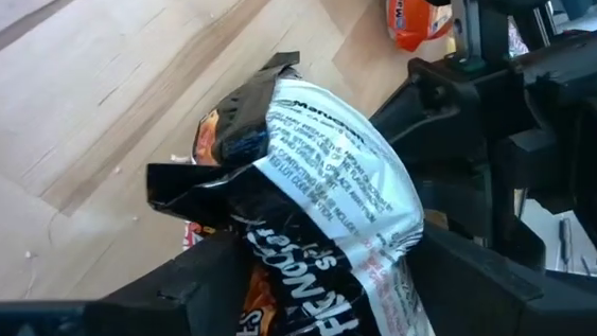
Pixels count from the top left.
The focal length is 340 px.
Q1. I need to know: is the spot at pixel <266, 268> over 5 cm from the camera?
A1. yes

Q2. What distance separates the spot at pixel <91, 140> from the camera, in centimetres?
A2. 11 cm

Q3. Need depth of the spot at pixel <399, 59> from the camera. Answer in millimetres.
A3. 227 mm

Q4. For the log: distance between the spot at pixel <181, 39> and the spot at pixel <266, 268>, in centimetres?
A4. 9 cm

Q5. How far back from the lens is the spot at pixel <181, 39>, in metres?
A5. 0.13 m

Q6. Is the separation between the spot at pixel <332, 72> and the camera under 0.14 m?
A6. no

